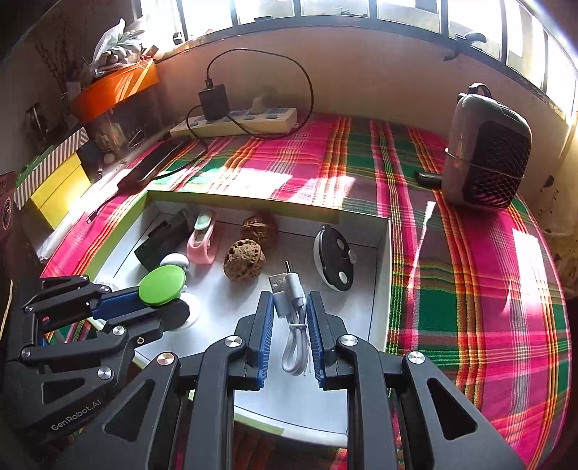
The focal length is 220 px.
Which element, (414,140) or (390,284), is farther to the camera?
(414,140)

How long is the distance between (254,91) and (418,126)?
14.01 inches

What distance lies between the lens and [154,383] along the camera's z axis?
0.053 m

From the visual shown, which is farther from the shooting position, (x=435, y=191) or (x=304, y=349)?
(x=435, y=191)

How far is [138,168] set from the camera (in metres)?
0.308

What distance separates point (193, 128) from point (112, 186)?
0.635 ft

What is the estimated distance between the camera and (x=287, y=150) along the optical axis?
0.976 ft

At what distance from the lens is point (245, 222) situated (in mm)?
175

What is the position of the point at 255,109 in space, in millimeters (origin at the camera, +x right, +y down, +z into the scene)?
(-57, -244, 354)

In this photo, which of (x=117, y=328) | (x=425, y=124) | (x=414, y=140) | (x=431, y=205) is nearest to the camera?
(x=117, y=328)

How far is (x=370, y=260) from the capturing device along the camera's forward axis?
0.167m

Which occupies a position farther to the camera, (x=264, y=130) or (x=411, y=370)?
(x=264, y=130)

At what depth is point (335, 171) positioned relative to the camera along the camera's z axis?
0.818 feet

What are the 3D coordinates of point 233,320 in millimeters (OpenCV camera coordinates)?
(-38, 55, 147)

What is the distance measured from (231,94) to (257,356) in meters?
0.524

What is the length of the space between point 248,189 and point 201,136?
231mm

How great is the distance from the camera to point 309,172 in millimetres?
255

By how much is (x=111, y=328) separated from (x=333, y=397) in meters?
0.132

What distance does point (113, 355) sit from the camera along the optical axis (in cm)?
7.0

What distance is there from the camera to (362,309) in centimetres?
14.3

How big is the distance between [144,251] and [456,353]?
26.7 centimetres

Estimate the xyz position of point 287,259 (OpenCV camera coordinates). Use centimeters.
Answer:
(0.0, 1.3, 17.6)

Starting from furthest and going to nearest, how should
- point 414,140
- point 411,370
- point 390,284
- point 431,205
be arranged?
point 414,140, point 431,205, point 390,284, point 411,370
